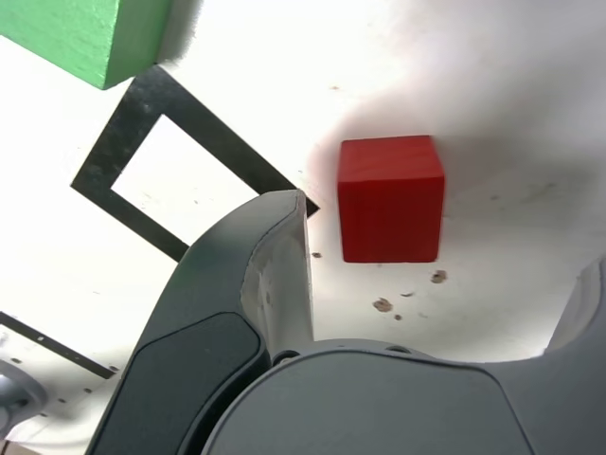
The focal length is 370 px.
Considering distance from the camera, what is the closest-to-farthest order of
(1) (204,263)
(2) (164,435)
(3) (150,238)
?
(2) (164,435) → (1) (204,263) → (3) (150,238)

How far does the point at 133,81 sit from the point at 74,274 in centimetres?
15.7

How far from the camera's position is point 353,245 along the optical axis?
0.512 ft

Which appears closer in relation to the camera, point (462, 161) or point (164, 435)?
point (164, 435)

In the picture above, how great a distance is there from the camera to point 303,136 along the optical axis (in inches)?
6.81

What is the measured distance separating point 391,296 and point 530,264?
0.253 ft

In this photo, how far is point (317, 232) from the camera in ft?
0.675

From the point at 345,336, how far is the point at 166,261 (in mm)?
130

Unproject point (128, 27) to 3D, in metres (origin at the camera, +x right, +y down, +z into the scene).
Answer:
(-0.059, -0.068, 0.125)

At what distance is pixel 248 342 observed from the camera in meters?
0.068

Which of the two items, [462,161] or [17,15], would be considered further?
[462,161]

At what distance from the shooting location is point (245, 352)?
67 mm

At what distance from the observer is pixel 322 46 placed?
14.9 centimetres

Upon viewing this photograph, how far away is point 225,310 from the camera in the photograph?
0.248ft

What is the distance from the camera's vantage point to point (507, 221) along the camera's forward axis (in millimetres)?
184

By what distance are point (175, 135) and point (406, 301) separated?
0.535 ft

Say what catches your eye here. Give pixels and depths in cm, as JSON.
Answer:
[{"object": "green cube", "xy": [91, 38], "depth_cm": 12.1}]

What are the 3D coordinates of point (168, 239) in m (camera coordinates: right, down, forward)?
(-0.081, 0.007, 0.225)
